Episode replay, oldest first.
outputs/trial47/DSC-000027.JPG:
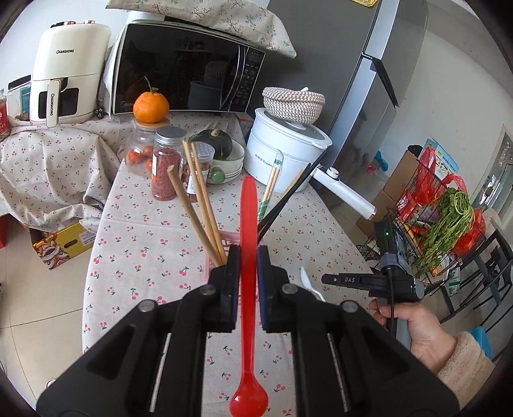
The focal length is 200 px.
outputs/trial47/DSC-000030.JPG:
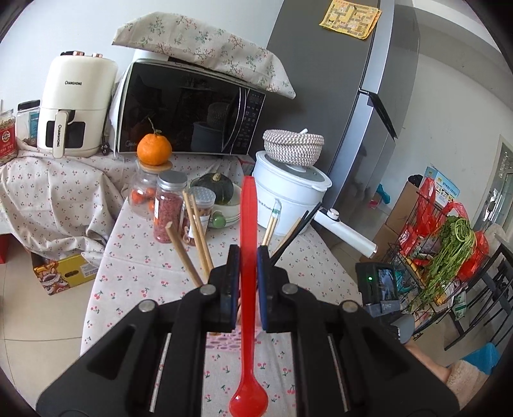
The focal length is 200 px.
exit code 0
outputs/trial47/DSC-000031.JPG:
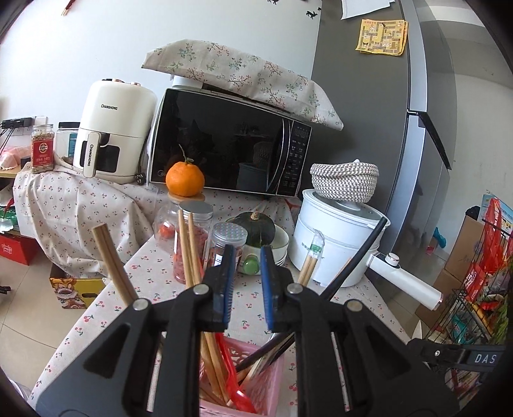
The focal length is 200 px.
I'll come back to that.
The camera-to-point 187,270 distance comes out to 5.6 inches.
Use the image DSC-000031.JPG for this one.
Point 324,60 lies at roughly 28.6 inches from the camera.
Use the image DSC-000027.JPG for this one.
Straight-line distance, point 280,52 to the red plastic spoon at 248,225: 25.0 inches.
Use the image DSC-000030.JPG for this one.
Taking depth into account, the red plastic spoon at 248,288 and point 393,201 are 112.3 inches apart.
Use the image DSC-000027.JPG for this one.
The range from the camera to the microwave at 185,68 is 16.6 inches.
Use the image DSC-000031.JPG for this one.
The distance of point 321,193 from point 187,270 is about 14.8 inches.
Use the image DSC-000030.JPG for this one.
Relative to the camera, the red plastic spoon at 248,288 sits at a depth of 4.5 inches.
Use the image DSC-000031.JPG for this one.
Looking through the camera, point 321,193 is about 17.3 inches away.
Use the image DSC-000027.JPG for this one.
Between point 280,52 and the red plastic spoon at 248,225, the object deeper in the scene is point 280,52.
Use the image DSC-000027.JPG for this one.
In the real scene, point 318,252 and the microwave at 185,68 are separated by 22.7 inches, point to point.
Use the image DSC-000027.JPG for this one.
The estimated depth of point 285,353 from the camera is 8.9 inches.
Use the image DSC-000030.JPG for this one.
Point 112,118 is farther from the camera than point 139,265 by 4.0 inches.
